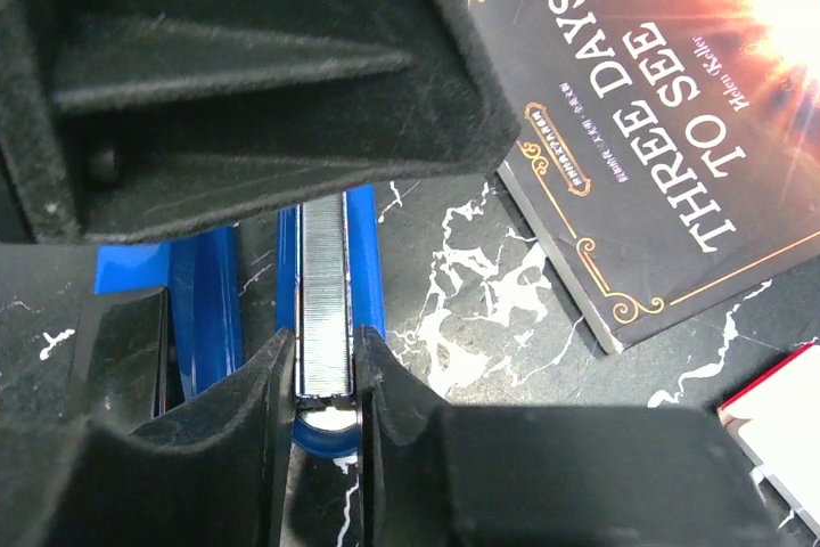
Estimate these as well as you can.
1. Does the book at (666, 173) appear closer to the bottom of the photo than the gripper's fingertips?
no
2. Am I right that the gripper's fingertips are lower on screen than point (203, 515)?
no
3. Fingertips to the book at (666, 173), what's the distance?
0.133 m
